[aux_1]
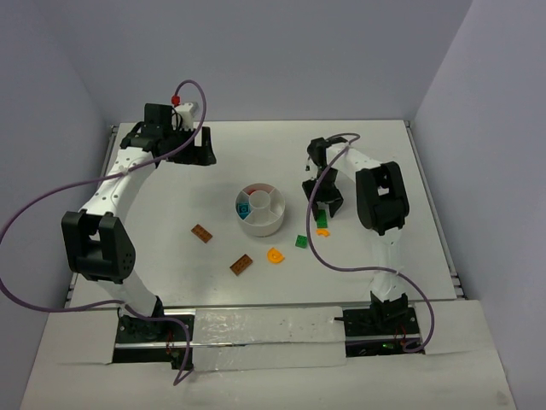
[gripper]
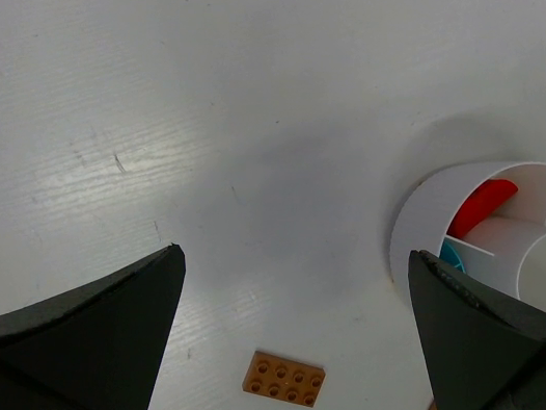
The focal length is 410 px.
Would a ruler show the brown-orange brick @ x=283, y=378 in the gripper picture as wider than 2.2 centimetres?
yes
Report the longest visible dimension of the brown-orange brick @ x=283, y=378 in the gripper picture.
6.4 centimetres
